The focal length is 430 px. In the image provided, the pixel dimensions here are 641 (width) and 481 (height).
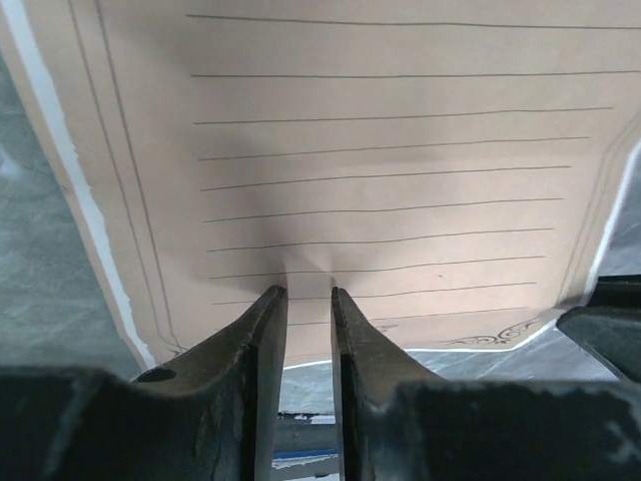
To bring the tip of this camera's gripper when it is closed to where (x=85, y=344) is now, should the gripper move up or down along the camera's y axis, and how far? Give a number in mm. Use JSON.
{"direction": "down", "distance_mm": 19}

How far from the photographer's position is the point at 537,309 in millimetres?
232

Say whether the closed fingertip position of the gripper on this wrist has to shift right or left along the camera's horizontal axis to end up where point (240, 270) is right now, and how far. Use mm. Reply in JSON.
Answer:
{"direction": "left", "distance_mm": 23}

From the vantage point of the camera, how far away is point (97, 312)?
0.143m

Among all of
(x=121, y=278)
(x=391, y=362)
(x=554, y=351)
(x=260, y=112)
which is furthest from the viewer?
(x=554, y=351)

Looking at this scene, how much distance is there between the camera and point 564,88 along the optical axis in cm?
12.8

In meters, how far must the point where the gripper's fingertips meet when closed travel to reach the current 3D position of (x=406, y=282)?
0.054

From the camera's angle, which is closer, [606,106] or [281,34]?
[281,34]

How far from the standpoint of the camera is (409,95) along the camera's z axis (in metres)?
0.115

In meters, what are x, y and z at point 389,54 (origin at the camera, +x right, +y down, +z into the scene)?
(0.017, -0.045, 0.104)

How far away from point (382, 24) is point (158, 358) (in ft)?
0.478

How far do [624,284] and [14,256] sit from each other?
0.221 meters

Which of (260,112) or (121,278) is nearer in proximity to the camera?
(260,112)

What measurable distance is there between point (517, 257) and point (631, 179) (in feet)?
0.188

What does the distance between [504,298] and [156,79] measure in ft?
0.613

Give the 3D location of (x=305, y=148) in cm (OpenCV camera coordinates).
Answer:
(-0.4, -2.5, 11.8)

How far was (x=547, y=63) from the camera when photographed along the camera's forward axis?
120mm

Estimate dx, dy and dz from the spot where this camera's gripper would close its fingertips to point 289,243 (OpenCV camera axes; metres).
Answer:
(-0.006, -0.018, -0.005)

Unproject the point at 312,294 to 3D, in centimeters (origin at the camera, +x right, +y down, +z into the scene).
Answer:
(-0.3, 2.1, 17.1)

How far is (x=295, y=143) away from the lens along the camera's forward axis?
116mm

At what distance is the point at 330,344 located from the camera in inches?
8.13

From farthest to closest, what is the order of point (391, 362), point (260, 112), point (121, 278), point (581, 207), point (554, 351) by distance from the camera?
1. point (554, 351)
2. point (581, 207)
3. point (121, 278)
4. point (260, 112)
5. point (391, 362)

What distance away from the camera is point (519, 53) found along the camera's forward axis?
11.5 centimetres

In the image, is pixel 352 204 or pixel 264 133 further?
pixel 352 204

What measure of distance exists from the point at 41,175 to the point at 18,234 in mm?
21

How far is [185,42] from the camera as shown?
0.292 ft
